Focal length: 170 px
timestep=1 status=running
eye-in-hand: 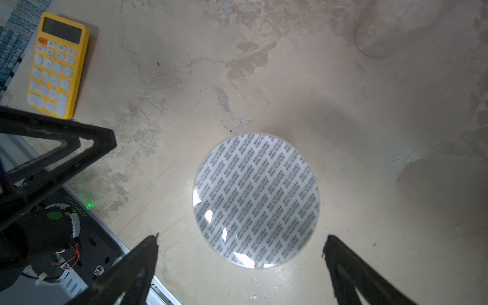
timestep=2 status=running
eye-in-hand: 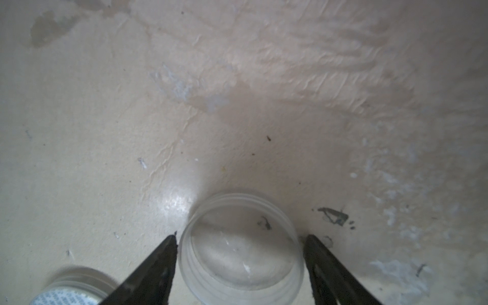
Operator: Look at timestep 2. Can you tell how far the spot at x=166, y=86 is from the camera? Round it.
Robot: 0.09 m
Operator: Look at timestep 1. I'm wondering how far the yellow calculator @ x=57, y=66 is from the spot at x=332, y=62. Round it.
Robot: 0.40 m
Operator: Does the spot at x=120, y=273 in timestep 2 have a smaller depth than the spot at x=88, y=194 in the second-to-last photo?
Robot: yes
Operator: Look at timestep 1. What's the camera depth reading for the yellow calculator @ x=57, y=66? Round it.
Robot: 0.26 m
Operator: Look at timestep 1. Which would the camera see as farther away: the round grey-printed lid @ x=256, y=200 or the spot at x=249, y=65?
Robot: the spot at x=249, y=65
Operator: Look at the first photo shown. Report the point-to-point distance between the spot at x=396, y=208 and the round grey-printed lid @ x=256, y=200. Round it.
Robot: 0.20 m
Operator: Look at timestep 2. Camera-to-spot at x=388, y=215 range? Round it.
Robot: 0.09 m
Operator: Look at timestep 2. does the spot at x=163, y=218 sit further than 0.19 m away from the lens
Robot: no
